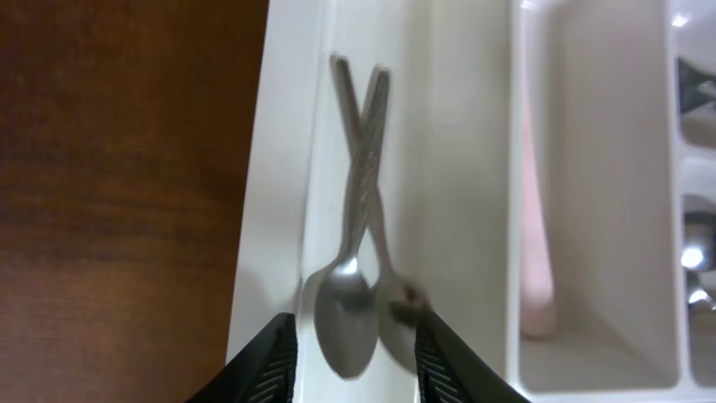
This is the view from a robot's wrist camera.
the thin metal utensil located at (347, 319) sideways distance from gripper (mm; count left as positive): 4
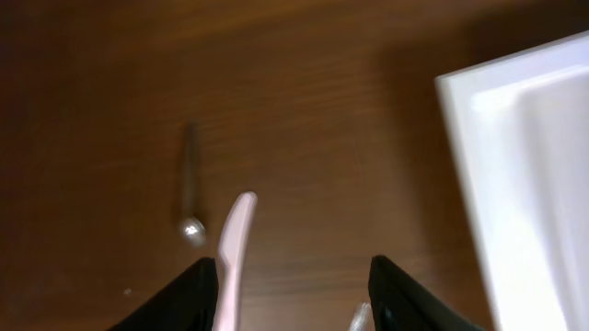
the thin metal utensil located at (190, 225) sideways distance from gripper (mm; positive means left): 110
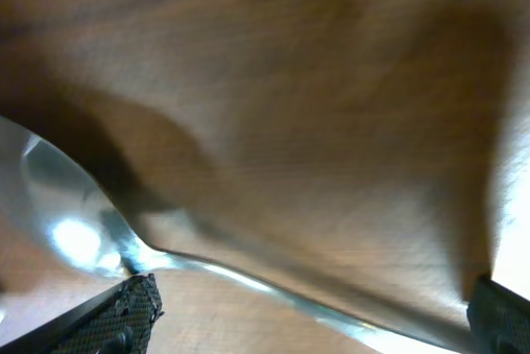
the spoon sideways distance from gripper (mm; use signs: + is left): 76
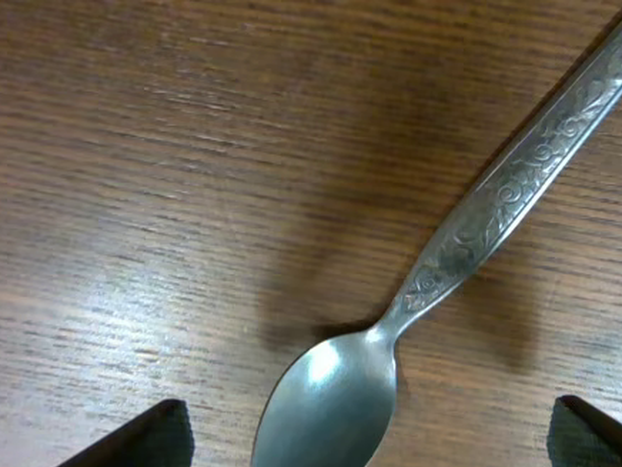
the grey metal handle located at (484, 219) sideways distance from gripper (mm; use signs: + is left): -23
